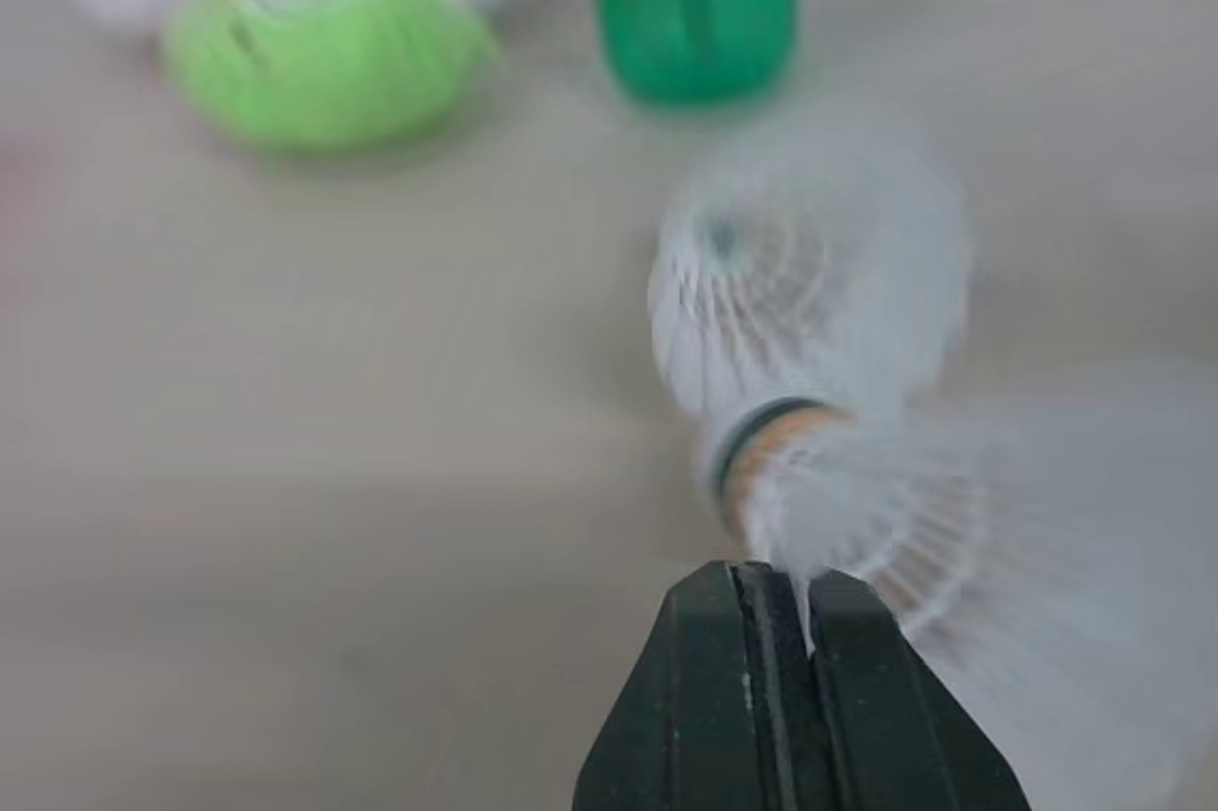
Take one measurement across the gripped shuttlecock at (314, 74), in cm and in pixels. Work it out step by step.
Real span: about 10.1 cm
Opposite edges: (172, 74), (479, 74)
Span in the image = 479 - 172 = 307 px
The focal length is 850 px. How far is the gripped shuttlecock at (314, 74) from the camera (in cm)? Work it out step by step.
Distance = focal length * real span / span in the image = 850 * 10.1 / 307 = 28.0 cm
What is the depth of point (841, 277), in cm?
17.8
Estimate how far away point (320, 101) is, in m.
0.283
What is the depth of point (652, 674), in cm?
7.0
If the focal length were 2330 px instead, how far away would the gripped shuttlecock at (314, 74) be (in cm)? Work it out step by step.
Distance = focal length * real span / span in the image = 2330 * 10.1 / 307 = 76.7 cm
